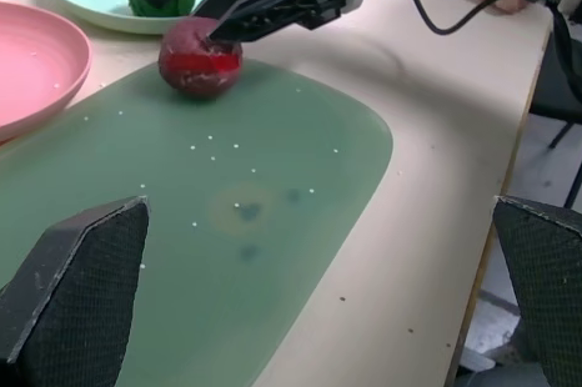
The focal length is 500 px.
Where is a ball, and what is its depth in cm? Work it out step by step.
Pixel: (199, 60)
Edges: (170, 29), (228, 87)
Size in pixels = √((228 − 170)² + (87 − 29)²) = 82 px
Physical size ≈ 5.5 cm
Distance from the camera = focal length × physical size ÷ size in pixels = 500 × 5.5 ÷ 82 = 33.5 cm
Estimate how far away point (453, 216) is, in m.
0.308
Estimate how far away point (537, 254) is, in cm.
8.6
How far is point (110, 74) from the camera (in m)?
0.380
